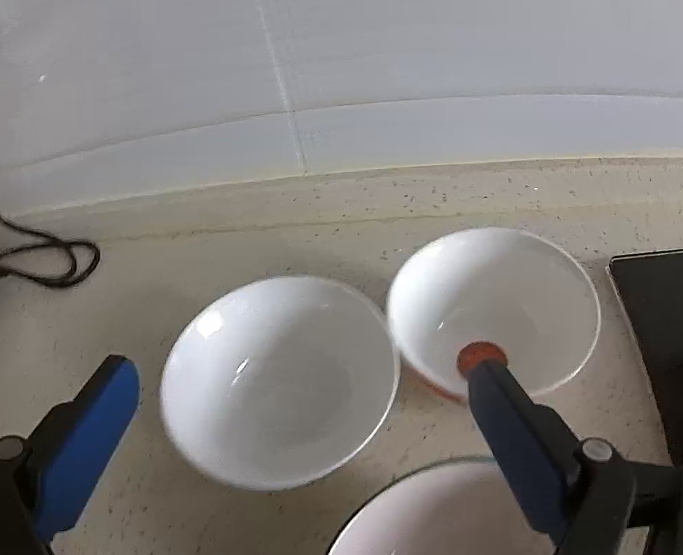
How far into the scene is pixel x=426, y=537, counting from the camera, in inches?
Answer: 6.5 inches
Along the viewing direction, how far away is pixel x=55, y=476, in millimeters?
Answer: 61 millimeters
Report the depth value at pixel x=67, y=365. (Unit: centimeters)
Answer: 28.3 centimeters
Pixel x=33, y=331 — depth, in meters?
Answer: 0.311 meters
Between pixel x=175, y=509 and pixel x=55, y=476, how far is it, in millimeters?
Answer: 179 millimeters
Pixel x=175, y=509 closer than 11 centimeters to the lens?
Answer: no
